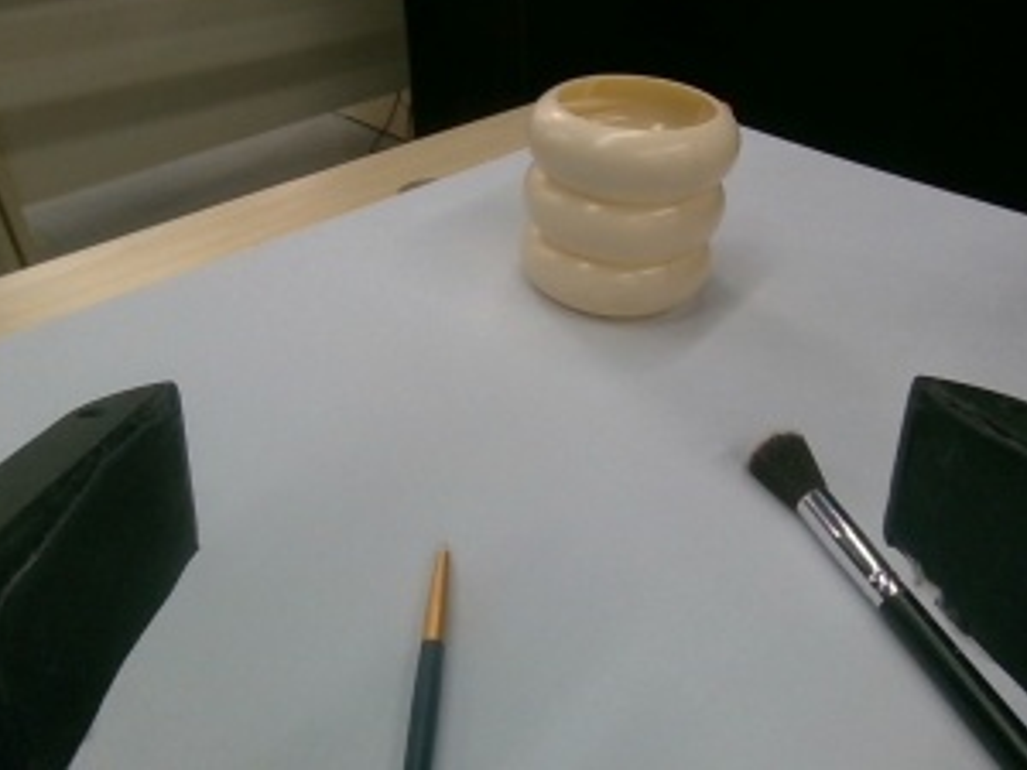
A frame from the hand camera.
How wide do my fingers need to spread to hold the cream ringed holder cup seen at 635,135, in cm? Answer in a sentence. Side to side, the width of the cream ringed holder cup seen at 635,135 is about 9.7cm.
What is the direct line distance between the cream ringed holder cup seen at 635,135 and the brush seen at 782,463, in cm? Answer in a sentence. The Euclidean distance from the cream ringed holder cup seen at 635,135 to the brush seen at 782,463 measures 15.4cm.
